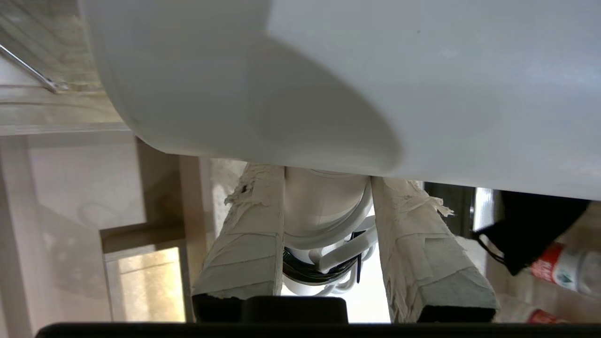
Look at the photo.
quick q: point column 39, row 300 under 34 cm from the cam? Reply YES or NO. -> NO
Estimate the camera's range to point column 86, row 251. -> About 72.4 cm from the camera.
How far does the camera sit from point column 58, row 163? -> Roughly 67.9 cm.
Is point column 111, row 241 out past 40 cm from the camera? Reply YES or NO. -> YES
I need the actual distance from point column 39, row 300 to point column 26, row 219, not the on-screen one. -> About 18.6 cm.
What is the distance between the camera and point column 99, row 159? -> It's 71.7 cm away.
